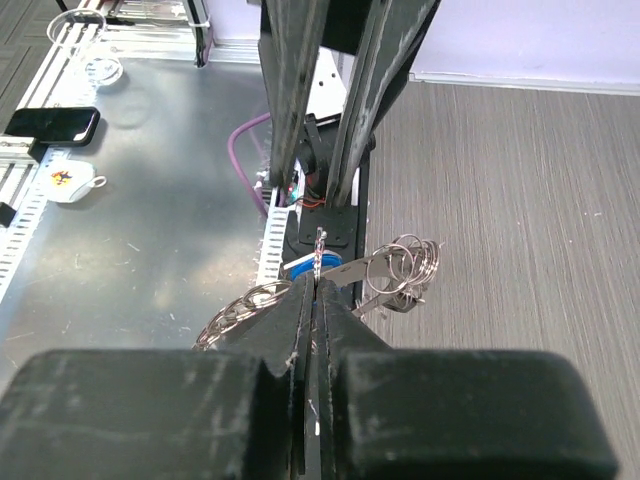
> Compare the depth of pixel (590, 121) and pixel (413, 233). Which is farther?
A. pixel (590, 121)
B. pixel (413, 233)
A
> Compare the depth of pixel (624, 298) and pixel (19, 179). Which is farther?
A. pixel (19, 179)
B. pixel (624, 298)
A
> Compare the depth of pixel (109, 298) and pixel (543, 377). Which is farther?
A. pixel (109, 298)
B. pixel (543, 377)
A
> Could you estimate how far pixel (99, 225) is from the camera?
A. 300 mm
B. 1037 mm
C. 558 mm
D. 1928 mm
C
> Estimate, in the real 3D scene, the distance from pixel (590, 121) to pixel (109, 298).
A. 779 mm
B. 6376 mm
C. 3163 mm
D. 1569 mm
A
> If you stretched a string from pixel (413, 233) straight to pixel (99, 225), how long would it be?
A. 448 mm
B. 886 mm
A
